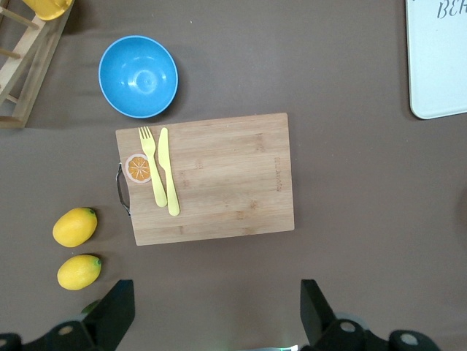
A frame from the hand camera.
Project the fingertip-to-orange at pixel [136, 164] vector onto the approach axis: how long is it?
=> 38.5 cm
Please give the horizontal and the vertical move that line up the jaws with the orange at pixel [136, 164].
=> left by 18.1 cm and up by 5.5 cm
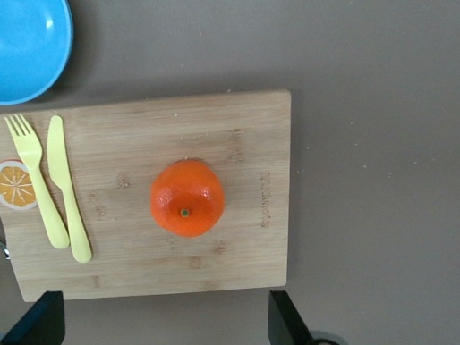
Project the fingertip-to-orange at pixel [187, 194] vector onto the approach axis: how long is it?
=> 16.0 cm
Please give the horizontal and the vertical move that line up the jaws with the orange at pixel [187, 194].
=> right by 0.9 cm and up by 2.3 cm
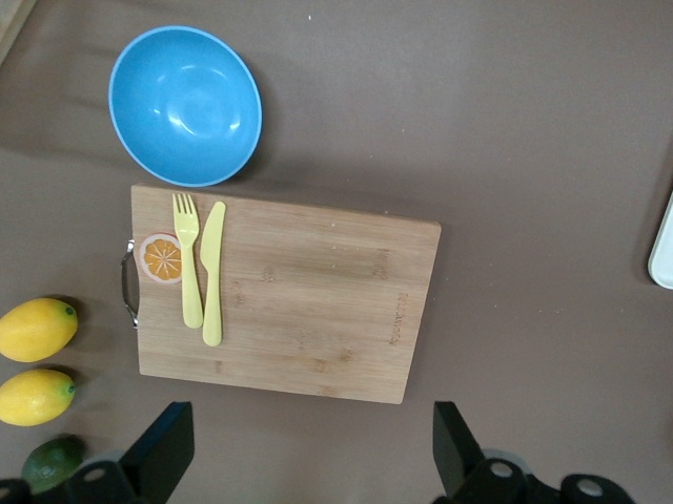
Project the fingertip-to-orange at pixel [160, 249] vector onto the approach axis: how long is it?
=> 28.0 cm
Please give the horizontal and the vertical move that line up the jaws with the orange at pixel [160, 249].
=> left by 18.5 cm and up by 4.6 cm
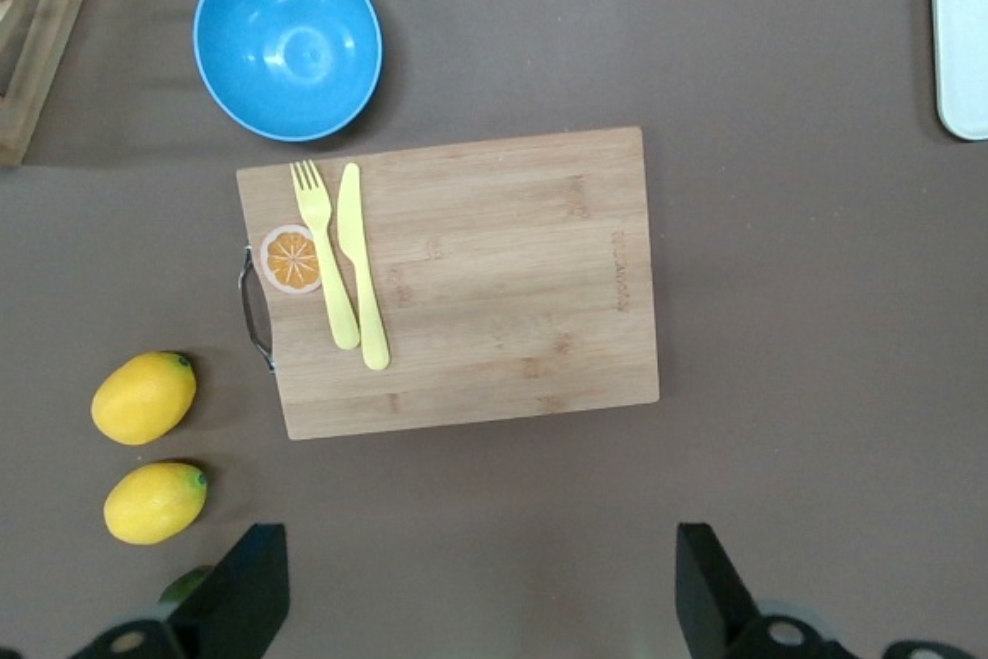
Project the fingertip-to-orange at pixel [290, 263] vector onto the approach axis: how long is it?
=> 38.2 cm
Please give the horizontal and the vertical move that line up the jaws with the orange at pixel [290, 263].
=> left by 18.3 cm and up by 5.0 cm
